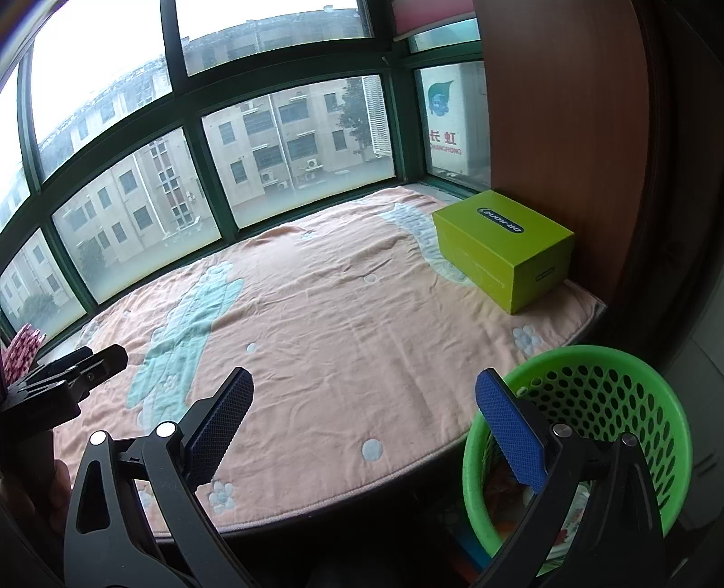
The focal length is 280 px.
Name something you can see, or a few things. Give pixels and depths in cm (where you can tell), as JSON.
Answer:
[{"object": "wooden panel", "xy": [566, 113], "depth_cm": 25.4}, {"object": "lime-green box", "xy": [502, 249], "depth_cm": 33.5}, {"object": "window", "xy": [136, 204]}]

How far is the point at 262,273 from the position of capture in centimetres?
57.9

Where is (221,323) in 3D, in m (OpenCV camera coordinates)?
(-0.261, 0.057, 0.463)

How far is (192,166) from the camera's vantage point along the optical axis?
620 mm

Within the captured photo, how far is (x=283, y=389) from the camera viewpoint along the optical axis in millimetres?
334

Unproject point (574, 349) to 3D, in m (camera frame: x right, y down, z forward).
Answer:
(0.243, 0.066, 0.250)

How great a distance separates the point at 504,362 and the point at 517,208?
0.260 meters

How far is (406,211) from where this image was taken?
2.273ft

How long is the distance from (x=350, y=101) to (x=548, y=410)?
0.899 meters

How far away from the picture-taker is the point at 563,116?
0.856 feet

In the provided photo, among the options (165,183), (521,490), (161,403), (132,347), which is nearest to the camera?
(521,490)

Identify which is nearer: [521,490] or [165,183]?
[521,490]

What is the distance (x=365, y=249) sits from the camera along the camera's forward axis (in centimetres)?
56.2

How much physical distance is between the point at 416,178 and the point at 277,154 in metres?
0.468

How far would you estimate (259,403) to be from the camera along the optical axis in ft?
1.053

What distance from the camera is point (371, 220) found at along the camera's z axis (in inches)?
27.17

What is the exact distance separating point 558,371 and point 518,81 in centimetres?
42.6

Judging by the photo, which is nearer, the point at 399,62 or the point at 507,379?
the point at 507,379
